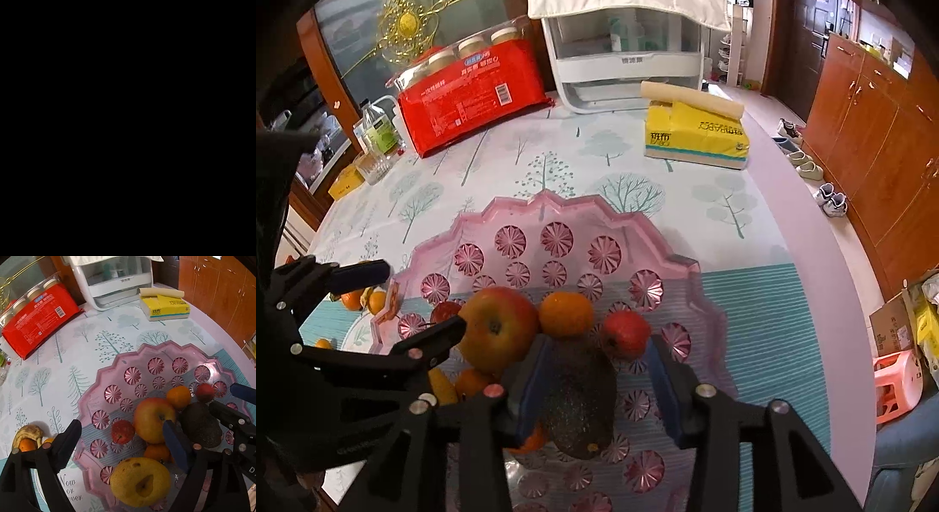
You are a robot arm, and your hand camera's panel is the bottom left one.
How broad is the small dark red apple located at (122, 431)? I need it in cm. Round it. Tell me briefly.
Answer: Roughly 3 cm.
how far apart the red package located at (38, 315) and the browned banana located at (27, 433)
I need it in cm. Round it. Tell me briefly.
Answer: Best guess: 36 cm.
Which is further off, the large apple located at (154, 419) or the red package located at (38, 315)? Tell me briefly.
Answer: The red package is the farther one.
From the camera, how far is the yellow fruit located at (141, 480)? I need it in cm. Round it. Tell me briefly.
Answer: 10 cm.
